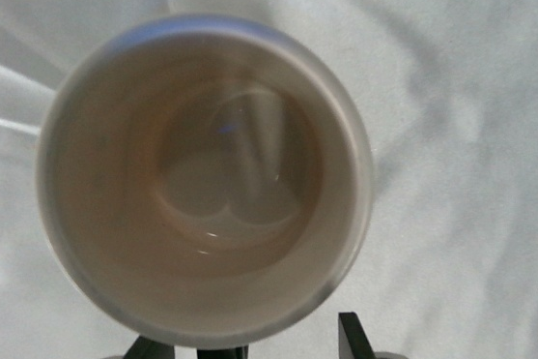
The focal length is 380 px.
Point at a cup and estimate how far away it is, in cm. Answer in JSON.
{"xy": [204, 177], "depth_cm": 17.9}
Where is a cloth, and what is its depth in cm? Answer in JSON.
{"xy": [457, 54], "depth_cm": 18.7}
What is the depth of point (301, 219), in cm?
17.6
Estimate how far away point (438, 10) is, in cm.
18.4
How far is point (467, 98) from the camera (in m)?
0.190
